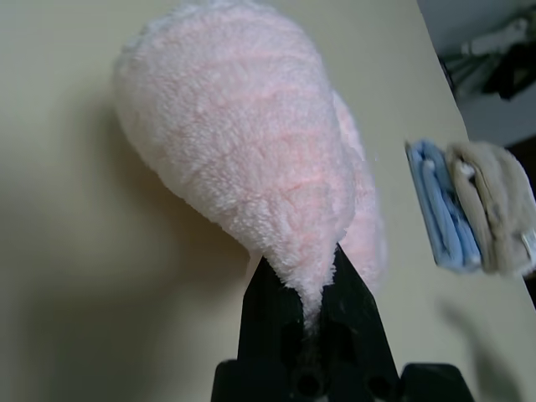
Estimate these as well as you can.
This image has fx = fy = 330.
**To end up at the pink towel at pixel (x=229, y=109), should the small white tag be nudged left or right?**
left

**To get to the pink towel at pixel (x=229, y=109), must the cloth at pixel (x=455, y=249) move right or left in the picture?**
left

**Is the gripper opening of 30 millimeters too narrow to fit around the cloth at pixel (x=455, y=249)? Answer yes or no.**
Yes.

**To get to the pink towel at pixel (x=229, y=109), which way along the depth axis does the cloth at pixel (x=455, y=249) move, closer to the camera or farther from it?**
closer

**If someone slid the pink towel at pixel (x=229, y=109) over to the cloth at pixel (x=455, y=249), would it travel up or down in the frame?**
down

**Is the small white tag a place that the pink towel at pixel (x=229, y=109) reaches by moving closer to the camera or farther from the camera?**
farther

